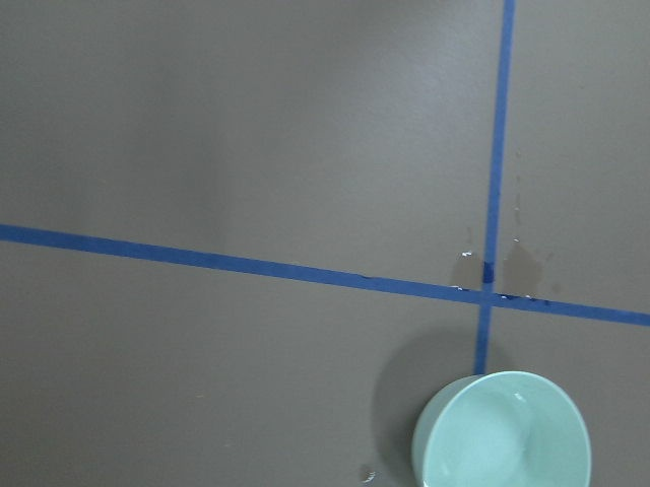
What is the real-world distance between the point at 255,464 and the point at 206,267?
0.134m

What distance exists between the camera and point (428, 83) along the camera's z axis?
36.1 cm

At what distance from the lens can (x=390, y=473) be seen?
1.077ft

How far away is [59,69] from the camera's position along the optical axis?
306mm

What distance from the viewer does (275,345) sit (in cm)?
32.0

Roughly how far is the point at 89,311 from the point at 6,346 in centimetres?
5.1

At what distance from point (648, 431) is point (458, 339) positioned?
0.181 meters

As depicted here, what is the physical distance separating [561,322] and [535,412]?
0.248 feet

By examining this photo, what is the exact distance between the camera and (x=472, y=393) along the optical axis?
0.336 m

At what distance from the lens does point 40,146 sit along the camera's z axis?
300mm

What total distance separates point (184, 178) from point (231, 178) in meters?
0.031

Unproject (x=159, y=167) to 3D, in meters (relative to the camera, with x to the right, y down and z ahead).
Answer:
(-0.110, -0.052, 0.314)

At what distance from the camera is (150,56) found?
0.319 m

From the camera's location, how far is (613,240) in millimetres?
383

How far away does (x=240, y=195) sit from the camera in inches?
12.75

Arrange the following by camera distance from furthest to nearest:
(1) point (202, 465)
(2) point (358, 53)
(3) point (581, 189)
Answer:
(3) point (581, 189) > (2) point (358, 53) > (1) point (202, 465)

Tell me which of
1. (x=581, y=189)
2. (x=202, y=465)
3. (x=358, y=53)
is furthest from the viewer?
(x=581, y=189)

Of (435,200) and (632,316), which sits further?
(632,316)

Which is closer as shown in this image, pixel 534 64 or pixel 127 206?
pixel 127 206

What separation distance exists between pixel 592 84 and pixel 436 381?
10.95 inches

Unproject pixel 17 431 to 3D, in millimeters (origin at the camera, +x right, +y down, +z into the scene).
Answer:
(-186, 113, 283)

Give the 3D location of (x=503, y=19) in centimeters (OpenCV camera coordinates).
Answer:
(14.4, -18.2, 38.0)

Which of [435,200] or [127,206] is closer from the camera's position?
[127,206]
